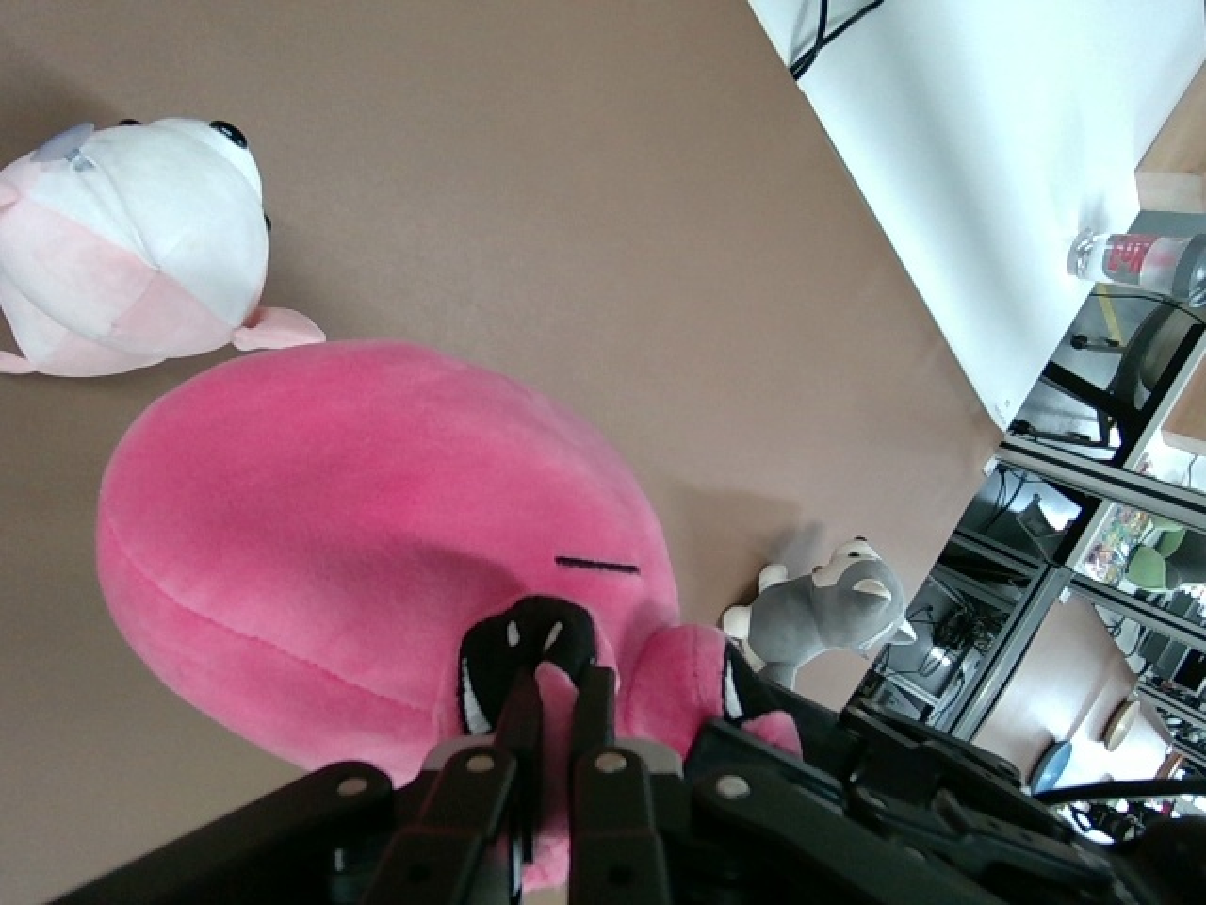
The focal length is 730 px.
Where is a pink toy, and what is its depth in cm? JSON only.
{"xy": [349, 532], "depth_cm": 19.0}
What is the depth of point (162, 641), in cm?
18.1
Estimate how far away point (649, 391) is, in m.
0.691
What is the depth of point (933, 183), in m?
0.842
